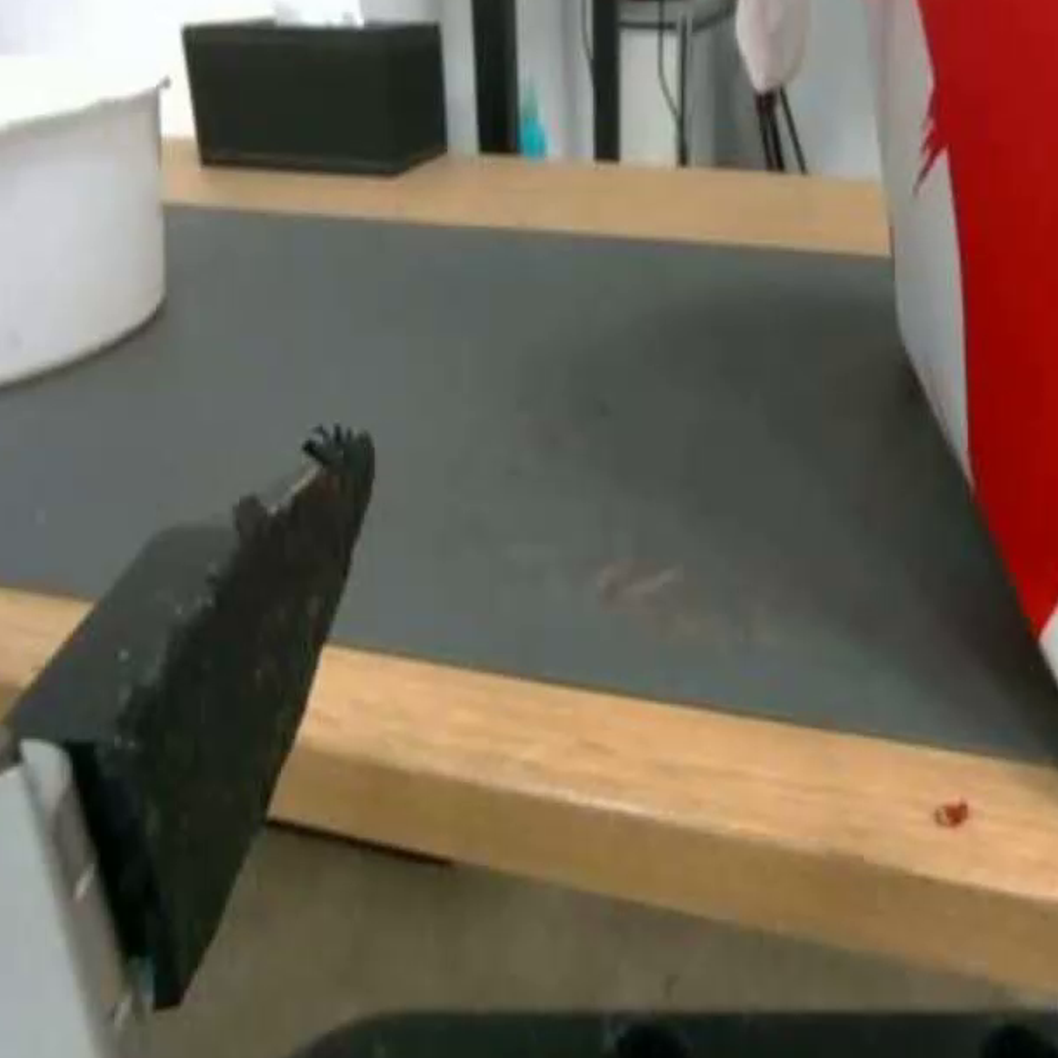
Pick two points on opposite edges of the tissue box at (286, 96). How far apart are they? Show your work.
Actual size ≈ 22.9 cm
Edges: (192, 95), (445, 100)
Size in pixels = √((445 - 192)² + (100 - 95)²) = 253 px
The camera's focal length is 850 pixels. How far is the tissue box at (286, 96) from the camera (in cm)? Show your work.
Distance = focal length × actual size / size in pixels = 850 × 22.9 / 253 = 76.9 cm
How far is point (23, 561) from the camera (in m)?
0.289
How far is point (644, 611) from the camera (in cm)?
27.8
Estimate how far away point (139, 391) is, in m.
0.395
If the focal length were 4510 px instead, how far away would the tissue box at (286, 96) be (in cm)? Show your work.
Distance = focal length × actual size / size in pixels = 4510 × 22.9 / 253 = 408.2 cm
